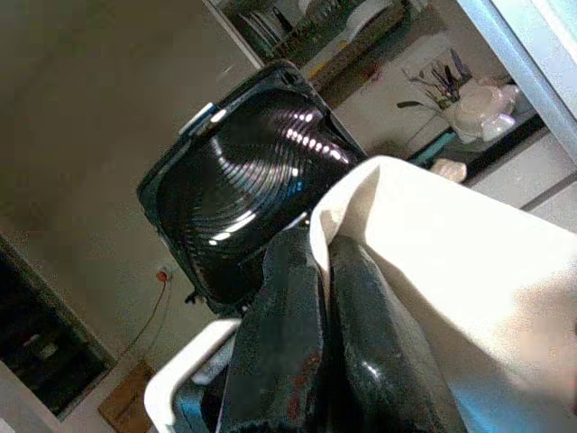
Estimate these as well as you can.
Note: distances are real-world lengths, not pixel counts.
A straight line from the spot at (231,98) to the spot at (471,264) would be 73.0 cm long.
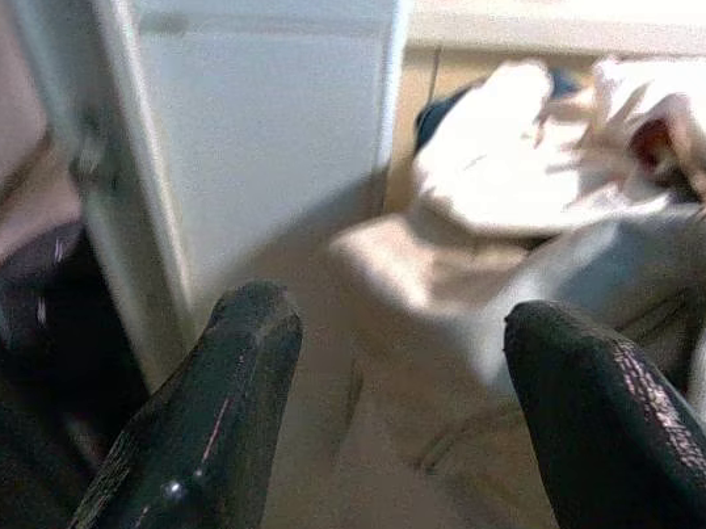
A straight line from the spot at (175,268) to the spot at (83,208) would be 6.8 cm long.
